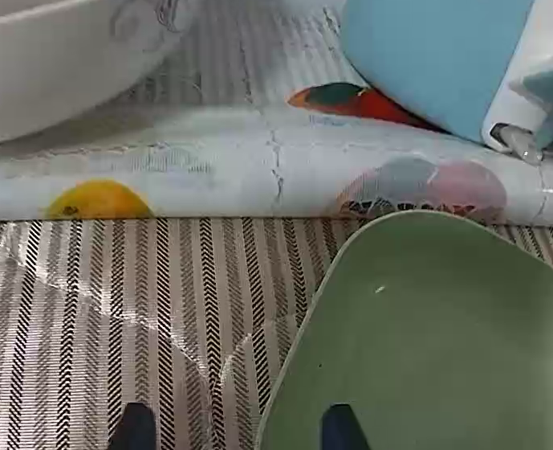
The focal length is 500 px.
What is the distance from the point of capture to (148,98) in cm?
21.8

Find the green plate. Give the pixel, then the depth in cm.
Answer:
(454,400), 15.9 cm

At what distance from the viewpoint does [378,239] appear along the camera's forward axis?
0.525 ft

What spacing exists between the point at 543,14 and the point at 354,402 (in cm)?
17.2

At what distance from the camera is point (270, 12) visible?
29.3 centimetres

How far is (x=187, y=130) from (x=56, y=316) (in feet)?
0.27

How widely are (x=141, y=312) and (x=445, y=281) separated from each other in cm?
10.8

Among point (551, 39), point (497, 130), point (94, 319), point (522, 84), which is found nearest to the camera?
point (94, 319)

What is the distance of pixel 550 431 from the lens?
159mm

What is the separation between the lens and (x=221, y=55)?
0.824ft

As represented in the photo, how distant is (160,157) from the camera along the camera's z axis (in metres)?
0.17

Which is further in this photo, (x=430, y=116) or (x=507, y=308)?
(x=430, y=116)

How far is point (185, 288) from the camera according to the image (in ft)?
0.54

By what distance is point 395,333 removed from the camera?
0.17m

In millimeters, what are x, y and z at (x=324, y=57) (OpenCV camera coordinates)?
(28, -95, 269)

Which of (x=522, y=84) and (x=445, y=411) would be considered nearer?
(x=445, y=411)

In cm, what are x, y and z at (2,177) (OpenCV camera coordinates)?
(-9.4, -1.9, 15.2)

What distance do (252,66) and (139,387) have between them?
0.17 m
